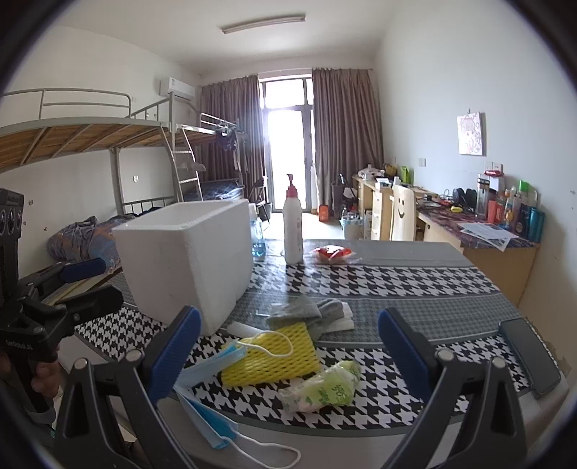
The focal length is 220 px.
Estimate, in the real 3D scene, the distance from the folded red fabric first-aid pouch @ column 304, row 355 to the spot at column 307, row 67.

I don't see the folded red fabric first-aid pouch anywhere in the frame.

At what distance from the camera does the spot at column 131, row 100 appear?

Its depth is about 73.7 in.

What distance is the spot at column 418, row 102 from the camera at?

Somewhere near 63.6 in.

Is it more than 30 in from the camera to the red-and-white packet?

No.

